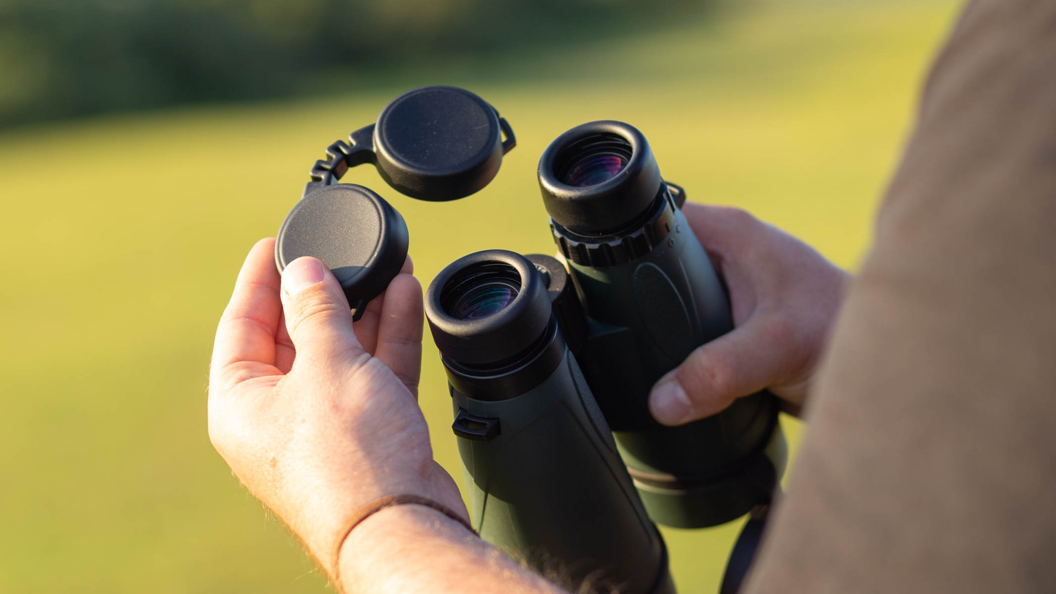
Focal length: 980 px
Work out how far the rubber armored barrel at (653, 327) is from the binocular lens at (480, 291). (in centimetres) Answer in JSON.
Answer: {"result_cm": 6.6}
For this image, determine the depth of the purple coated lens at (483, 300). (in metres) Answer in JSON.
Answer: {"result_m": 0.306}
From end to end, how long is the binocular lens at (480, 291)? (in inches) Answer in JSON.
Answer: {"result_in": 1.0}
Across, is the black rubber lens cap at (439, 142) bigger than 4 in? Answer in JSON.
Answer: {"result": false}
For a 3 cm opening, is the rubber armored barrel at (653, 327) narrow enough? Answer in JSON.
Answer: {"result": false}
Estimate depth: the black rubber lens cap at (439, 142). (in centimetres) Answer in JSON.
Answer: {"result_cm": 34.5}
